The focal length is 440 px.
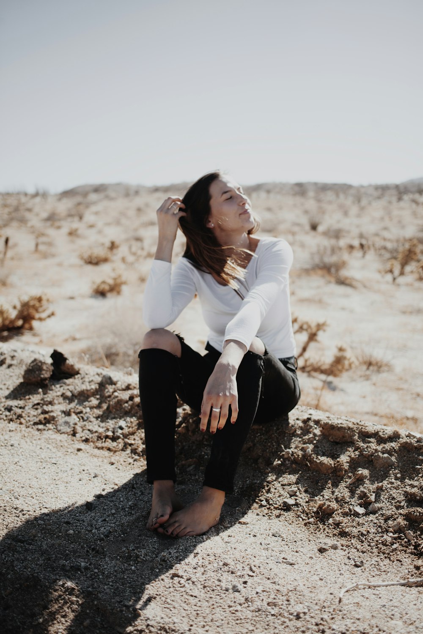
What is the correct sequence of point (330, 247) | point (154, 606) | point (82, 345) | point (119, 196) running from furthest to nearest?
1. point (119, 196)
2. point (330, 247)
3. point (82, 345)
4. point (154, 606)

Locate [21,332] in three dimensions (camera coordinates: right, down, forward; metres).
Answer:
(-2.25, 0.18, 5.18)

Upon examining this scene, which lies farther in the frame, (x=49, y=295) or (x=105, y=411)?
(x=49, y=295)

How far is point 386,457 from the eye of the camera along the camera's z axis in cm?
198

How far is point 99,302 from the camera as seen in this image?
6762 millimetres

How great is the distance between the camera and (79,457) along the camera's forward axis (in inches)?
91.7

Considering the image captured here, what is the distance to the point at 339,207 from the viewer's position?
2456cm

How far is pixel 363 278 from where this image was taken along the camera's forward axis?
886 cm

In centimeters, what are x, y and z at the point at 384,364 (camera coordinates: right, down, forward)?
(181, 50, 455)

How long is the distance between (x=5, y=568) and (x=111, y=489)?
0.62 meters

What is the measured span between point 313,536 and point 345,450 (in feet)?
1.56

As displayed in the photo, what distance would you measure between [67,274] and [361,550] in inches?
302

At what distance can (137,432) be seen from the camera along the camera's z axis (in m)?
2.49

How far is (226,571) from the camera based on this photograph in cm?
151

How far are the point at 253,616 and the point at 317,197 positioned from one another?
31622 millimetres

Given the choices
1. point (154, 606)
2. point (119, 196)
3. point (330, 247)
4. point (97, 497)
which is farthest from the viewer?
point (119, 196)

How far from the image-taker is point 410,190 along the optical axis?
111ft

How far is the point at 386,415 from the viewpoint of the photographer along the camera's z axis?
3375 millimetres

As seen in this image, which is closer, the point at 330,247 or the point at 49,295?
the point at 49,295

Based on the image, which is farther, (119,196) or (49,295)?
(119,196)

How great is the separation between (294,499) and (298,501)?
2 centimetres

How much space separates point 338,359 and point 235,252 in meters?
2.51

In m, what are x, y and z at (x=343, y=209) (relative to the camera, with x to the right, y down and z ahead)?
(7.20, -5.89, 23.83)
